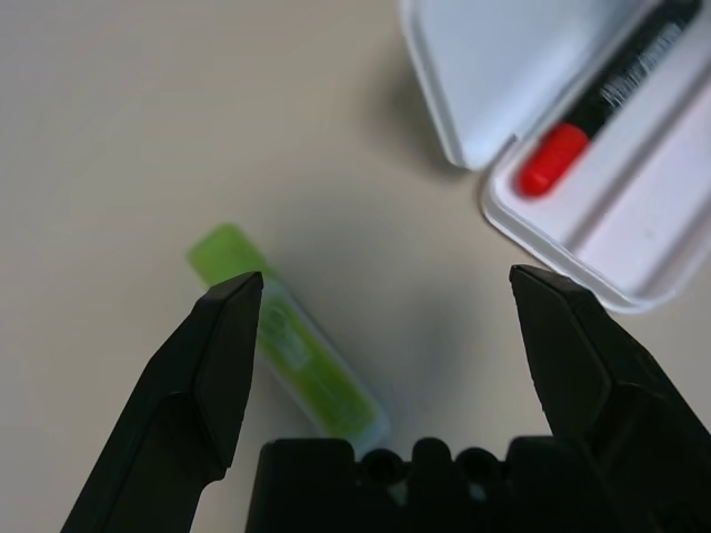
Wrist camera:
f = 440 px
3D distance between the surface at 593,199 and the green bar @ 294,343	14.3 cm
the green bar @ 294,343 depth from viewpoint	17.5 cm
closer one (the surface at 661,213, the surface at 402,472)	The surface at 402,472
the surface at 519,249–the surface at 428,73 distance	8.6 cm
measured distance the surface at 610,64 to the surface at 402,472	20.5 cm
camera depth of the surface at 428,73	14.2 cm
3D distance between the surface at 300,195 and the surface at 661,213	15.9 cm
